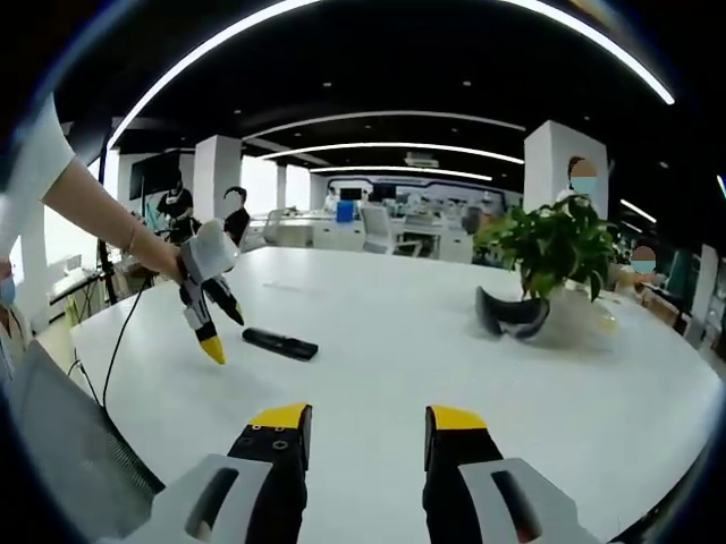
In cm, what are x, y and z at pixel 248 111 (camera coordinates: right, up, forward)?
(-162.4, 256.3, 237.1)

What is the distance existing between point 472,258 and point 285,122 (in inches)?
136.21

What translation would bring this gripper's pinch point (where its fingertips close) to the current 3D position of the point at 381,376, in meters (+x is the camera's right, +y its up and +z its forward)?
(0.014, -0.066, 0.203)

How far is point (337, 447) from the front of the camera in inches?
8.44

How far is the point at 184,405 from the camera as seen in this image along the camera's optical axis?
8.95 inches

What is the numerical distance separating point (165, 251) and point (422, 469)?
417 millimetres

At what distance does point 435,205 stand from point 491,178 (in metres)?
1.509

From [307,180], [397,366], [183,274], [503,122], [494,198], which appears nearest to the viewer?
[183,274]

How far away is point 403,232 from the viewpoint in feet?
9.264

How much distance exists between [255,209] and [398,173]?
3.218 meters

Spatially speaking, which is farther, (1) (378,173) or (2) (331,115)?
(1) (378,173)

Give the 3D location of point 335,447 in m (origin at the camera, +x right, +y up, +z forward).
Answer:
(-0.030, -0.163, 0.214)

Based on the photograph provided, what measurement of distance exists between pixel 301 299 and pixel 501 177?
544.2cm

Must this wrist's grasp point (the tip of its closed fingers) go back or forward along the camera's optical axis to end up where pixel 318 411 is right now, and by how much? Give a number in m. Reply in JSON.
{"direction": "forward", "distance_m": 0.134}

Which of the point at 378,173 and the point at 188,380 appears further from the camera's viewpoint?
the point at 378,173

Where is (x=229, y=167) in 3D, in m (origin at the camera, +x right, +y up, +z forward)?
(-2.296, 2.152, 3.224)

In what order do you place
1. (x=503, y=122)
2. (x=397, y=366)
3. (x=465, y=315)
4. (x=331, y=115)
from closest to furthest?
(x=397, y=366), (x=465, y=315), (x=503, y=122), (x=331, y=115)

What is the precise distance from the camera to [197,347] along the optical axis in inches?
13.98

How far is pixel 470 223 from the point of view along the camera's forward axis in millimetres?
2946

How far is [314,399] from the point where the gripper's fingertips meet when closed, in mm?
189

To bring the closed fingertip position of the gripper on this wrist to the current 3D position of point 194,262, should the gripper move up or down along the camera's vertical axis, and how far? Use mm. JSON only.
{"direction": "up", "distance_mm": 96}

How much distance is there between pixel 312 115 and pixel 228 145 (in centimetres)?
153.3

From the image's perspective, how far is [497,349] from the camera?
0.394 metres

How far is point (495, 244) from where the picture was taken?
0.521 m

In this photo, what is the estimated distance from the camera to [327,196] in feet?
16.741

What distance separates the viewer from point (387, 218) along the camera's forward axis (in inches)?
78.26

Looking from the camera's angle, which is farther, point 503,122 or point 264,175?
point 264,175
